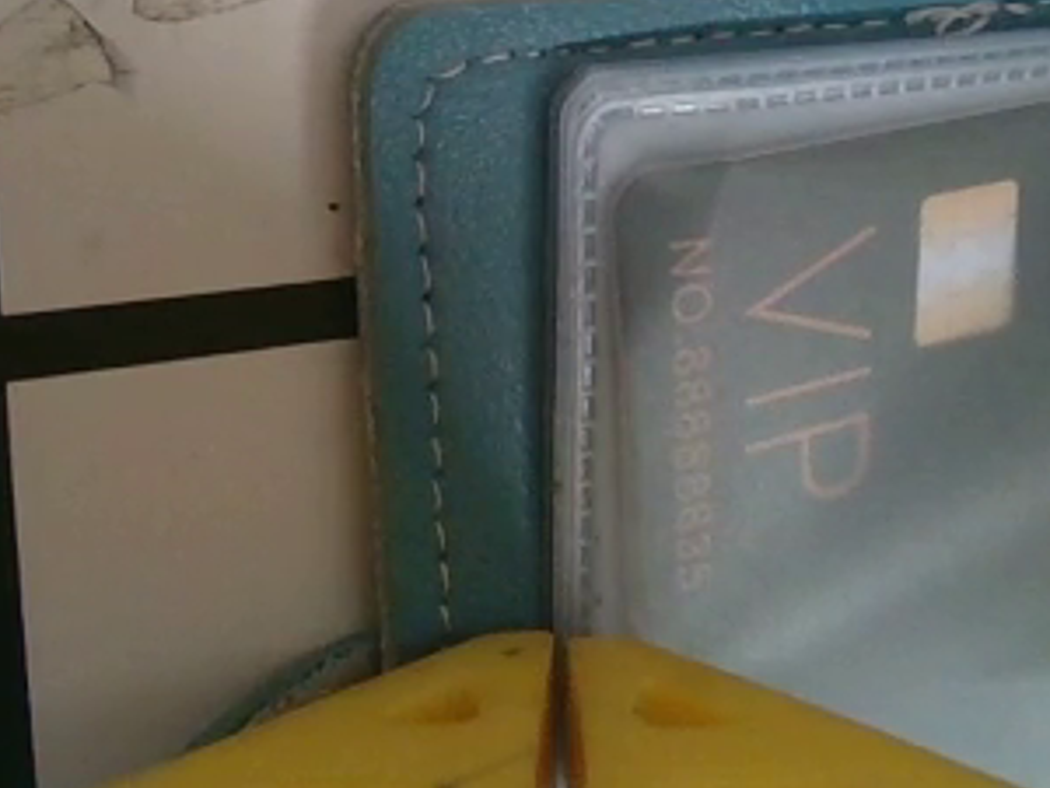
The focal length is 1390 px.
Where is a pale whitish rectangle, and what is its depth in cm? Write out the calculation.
Location: (964, 229)
Edge pixels: (964, 339), (969, 189)
Apparent size = sqrt((969 - 964)^2 + (339 - 189)^2) = 150 px
True size: about 1.1 cm
Depth = focal length * true size / apparent size = 1390 * 1.1 / 150 = 10.2 cm
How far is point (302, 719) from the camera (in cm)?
7.7
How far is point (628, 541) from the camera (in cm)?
9.1
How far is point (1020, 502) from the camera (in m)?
0.10
